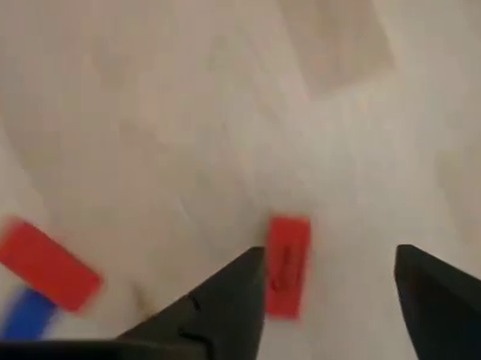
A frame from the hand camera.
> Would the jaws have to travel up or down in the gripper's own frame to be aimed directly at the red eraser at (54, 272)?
Down
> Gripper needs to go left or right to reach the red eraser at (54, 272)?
Left!
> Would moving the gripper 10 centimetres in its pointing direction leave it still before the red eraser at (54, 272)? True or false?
False
